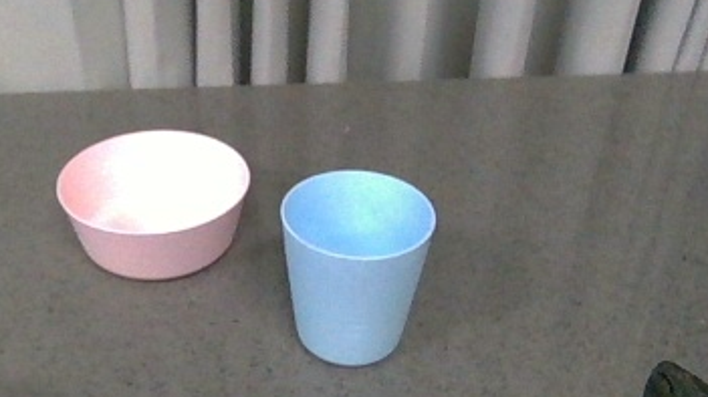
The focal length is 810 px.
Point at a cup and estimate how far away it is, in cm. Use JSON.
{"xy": [356, 224], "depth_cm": 44.7}
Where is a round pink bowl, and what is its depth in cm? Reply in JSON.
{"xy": [150, 198], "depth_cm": 56.1}
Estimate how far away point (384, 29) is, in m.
0.72
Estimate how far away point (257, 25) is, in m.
0.70
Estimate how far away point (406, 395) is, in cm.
41.1
